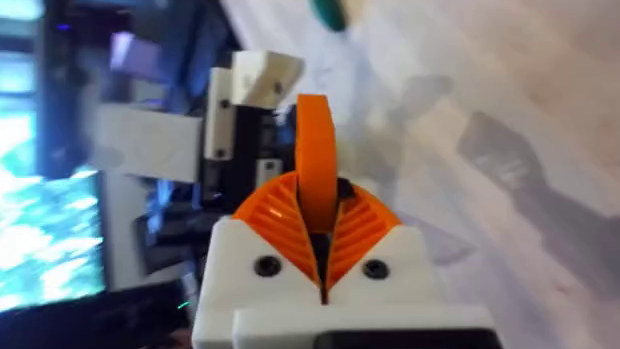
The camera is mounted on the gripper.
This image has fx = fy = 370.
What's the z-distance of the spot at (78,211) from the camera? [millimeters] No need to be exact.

2739 mm

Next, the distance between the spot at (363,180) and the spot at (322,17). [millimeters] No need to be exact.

207 mm

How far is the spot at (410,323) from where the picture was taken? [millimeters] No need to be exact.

108 mm

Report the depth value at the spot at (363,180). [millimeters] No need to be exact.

436 mm

